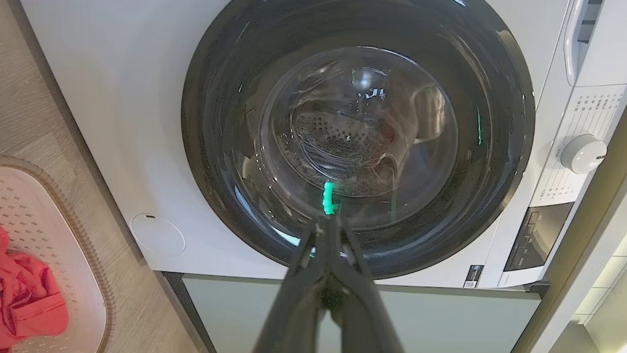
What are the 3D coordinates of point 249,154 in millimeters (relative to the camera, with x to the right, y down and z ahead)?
(-94, -33, 499)

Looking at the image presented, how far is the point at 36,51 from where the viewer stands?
0.501 m

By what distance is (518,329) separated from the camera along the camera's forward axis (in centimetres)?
66.7

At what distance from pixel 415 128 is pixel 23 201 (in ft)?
1.615

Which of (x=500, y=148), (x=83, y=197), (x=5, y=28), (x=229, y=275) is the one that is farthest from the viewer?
(x=229, y=275)

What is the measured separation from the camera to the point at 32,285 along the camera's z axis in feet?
1.370

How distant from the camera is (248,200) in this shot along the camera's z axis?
0.528 m

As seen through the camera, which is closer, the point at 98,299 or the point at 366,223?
the point at 98,299

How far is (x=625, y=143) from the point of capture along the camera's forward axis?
416 mm

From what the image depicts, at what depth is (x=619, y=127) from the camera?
0.419 metres

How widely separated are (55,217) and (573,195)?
0.697 metres

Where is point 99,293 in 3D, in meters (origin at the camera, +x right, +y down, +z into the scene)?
(-0.285, 0.156, 0.447)

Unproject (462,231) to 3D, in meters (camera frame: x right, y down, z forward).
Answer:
(0.229, 0.085, 0.491)

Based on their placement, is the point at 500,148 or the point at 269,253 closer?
the point at 500,148

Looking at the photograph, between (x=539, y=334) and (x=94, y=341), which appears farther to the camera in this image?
(x=539, y=334)

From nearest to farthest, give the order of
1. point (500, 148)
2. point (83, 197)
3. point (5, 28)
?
point (500, 148) < point (5, 28) < point (83, 197)

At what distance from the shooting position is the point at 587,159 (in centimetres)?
41.4

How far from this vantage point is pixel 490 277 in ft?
1.928

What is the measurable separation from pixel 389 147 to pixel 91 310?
0.473 metres

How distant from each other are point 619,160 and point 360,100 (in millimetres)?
381

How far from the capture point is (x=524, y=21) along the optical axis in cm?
35.5

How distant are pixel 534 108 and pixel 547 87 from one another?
46 mm

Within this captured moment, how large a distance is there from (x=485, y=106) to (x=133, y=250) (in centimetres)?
72.6
